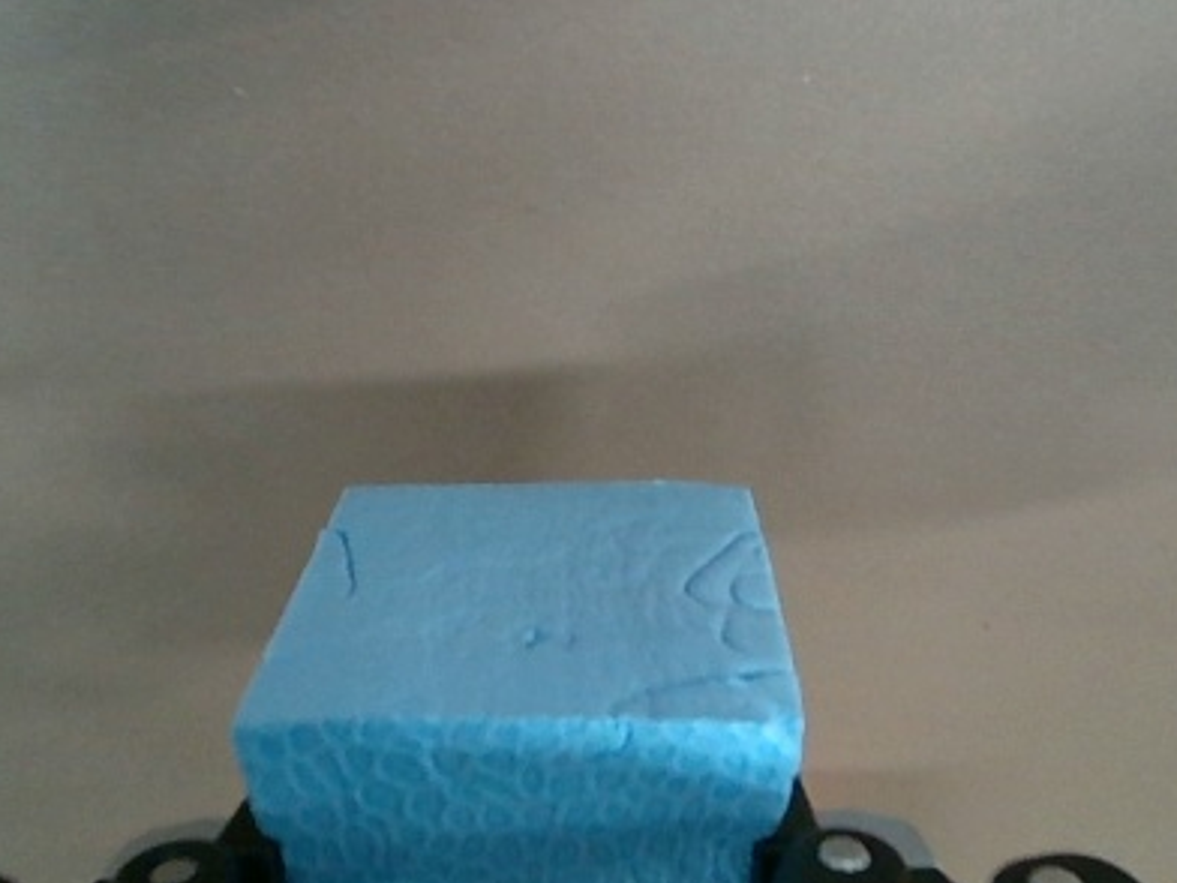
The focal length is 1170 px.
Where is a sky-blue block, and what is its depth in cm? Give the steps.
Pixel: (520, 719)
Endpoints: (244, 765), (797, 765)
Apparent span = 797 − 244 = 553 px
Real span ≈ 5.6 cm
Depth = focal length × real span ÷ apparent span = 1170 × 5.6 ÷ 553 = 11.8 cm
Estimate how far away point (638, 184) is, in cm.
21.7
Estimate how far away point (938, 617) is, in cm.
26.8
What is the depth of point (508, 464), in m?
0.244
